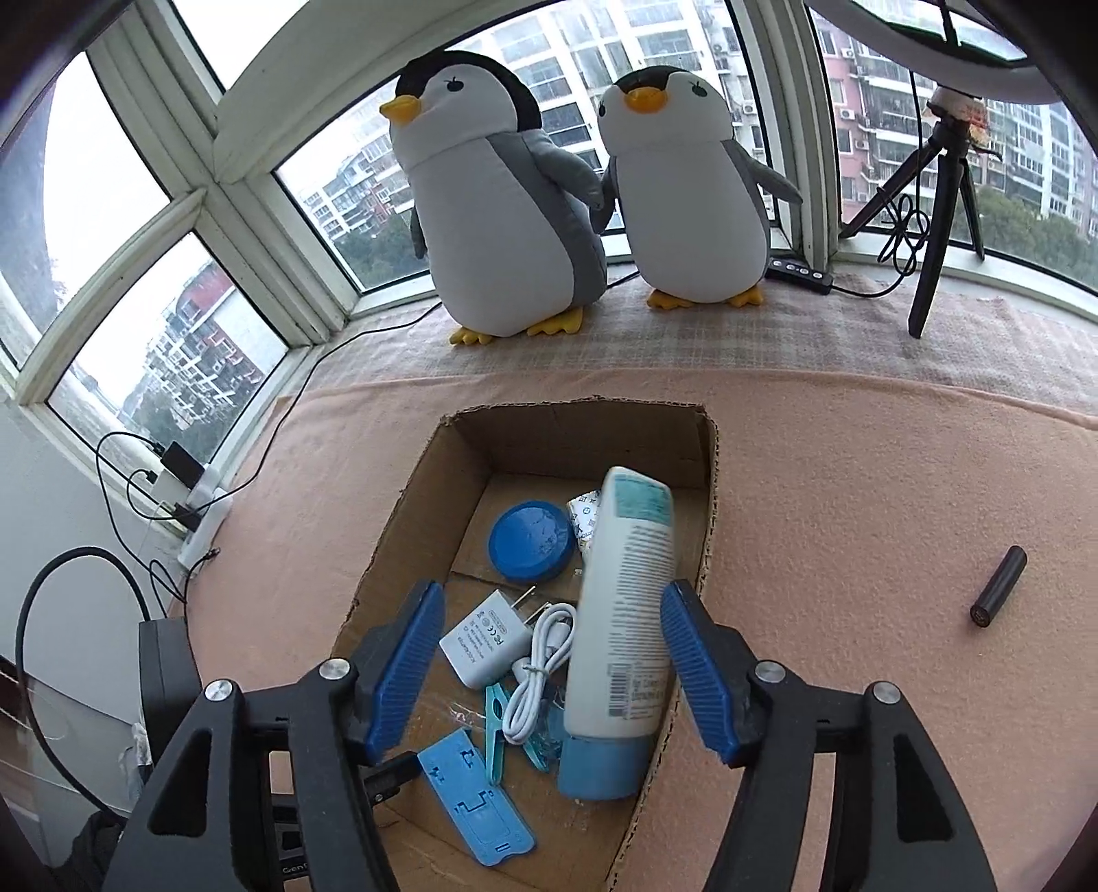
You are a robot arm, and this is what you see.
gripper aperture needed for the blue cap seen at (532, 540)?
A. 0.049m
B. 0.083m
A
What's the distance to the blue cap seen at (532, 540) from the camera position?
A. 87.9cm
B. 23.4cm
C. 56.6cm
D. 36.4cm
B
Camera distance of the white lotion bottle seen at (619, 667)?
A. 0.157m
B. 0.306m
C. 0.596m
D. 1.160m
A
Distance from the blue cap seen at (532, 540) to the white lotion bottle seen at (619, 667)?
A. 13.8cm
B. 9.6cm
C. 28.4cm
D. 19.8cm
B
